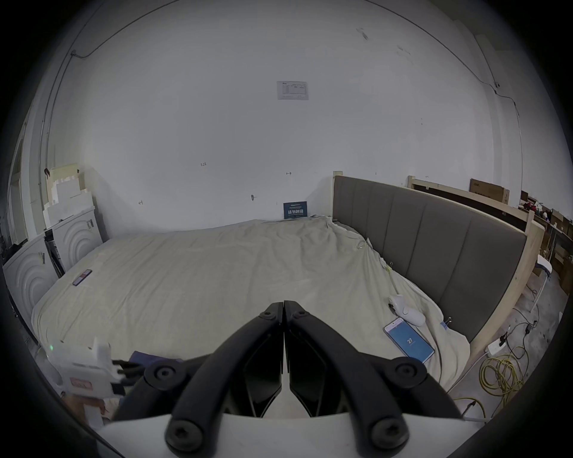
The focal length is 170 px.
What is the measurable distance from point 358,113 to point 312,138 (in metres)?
0.472

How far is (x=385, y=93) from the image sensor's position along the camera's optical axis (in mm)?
1003

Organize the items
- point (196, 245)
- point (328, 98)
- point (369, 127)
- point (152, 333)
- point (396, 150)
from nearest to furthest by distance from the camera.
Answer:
1. point (152, 333)
2. point (196, 245)
3. point (328, 98)
4. point (369, 127)
5. point (396, 150)

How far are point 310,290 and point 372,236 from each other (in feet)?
1.281

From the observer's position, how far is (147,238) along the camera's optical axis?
39.58 inches

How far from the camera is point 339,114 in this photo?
1.058m

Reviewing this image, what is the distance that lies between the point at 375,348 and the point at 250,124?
4.344 feet

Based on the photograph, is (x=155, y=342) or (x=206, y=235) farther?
(x=206, y=235)

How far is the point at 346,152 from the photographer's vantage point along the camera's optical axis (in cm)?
117.0

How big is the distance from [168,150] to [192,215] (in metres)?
0.541

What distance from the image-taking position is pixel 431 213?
1.215 ft

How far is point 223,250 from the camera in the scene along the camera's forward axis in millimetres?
797

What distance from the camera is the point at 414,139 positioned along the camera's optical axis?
117.4 centimetres

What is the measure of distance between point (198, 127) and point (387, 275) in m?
1.398

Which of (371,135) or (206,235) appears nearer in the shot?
(206,235)

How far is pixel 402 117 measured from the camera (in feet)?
3.576

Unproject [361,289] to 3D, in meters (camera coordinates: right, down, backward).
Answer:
(0.236, 0.190, -0.483)

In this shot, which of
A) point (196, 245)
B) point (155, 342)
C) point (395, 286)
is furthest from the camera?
point (196, 245)

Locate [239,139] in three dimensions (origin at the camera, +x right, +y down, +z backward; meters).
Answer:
(-0.328, -0.627, -1.046)

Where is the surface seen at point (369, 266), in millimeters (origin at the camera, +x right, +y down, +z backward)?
(305, 137, -570)

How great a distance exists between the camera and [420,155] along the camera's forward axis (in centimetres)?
123.7

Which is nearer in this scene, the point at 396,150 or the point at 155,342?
the point at 155,342

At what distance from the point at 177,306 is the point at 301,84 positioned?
4.861ft
